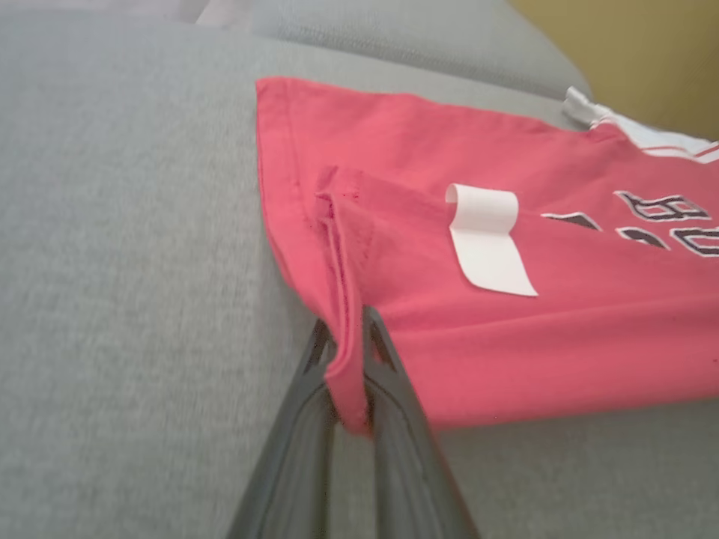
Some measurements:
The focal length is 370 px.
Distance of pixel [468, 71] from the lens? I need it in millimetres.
The depth is 542 millimetres.
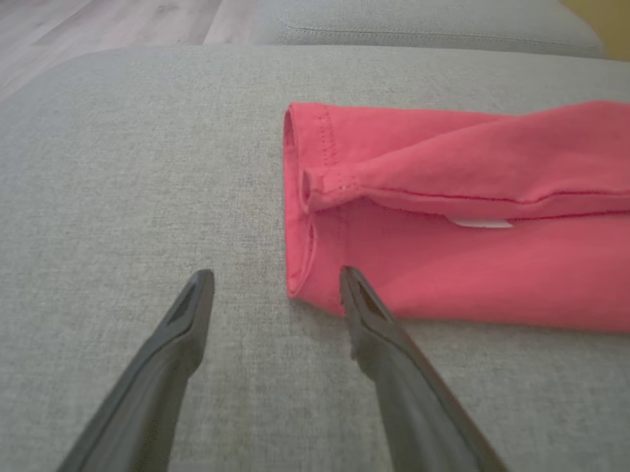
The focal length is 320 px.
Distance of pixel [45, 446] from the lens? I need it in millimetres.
The depth is 86 millimetres.
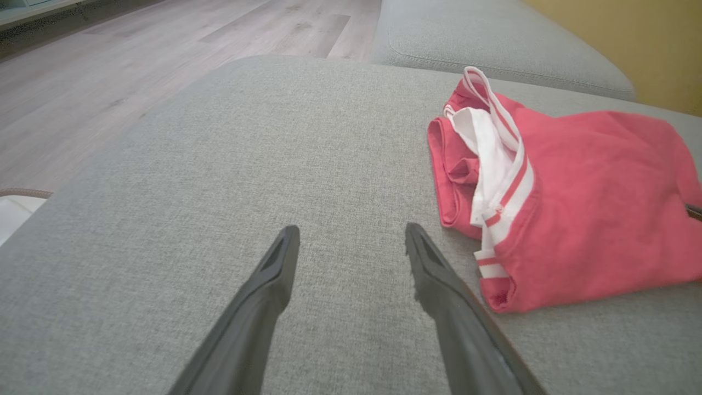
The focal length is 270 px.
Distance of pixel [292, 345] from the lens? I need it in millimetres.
The depth is 129 millimetres.
